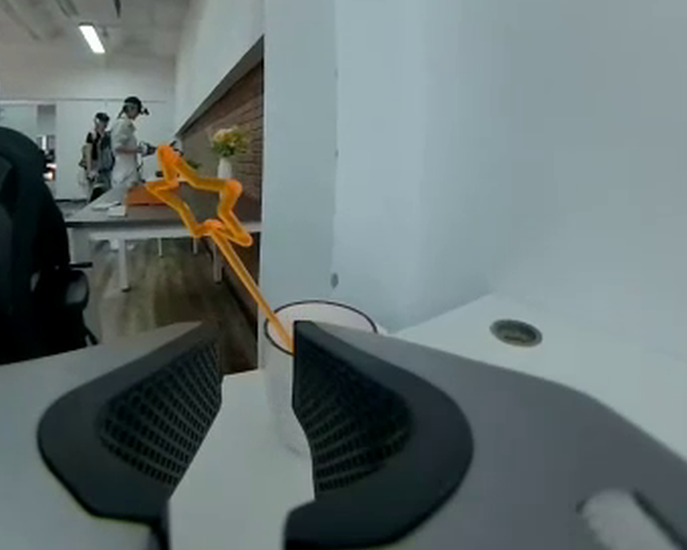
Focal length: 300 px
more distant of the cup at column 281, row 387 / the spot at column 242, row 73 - The spot at column 242, row 73.
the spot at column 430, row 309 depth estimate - 25in.
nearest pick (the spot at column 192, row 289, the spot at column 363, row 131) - The spot at column 363, row 131.
